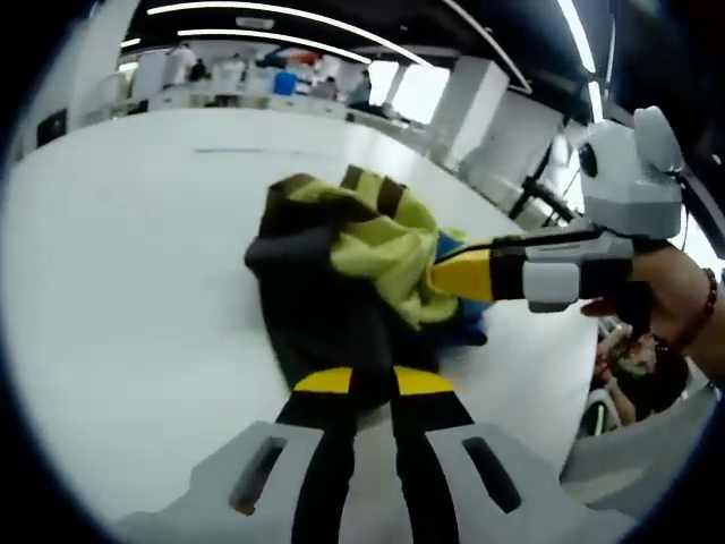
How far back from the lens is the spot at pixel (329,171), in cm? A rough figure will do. 36
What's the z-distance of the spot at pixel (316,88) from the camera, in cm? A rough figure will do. 328
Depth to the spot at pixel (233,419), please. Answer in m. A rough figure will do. 0.08
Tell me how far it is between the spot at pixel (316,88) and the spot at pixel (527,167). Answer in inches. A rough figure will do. 159
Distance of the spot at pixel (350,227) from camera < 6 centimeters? No
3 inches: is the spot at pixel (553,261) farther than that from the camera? Yes
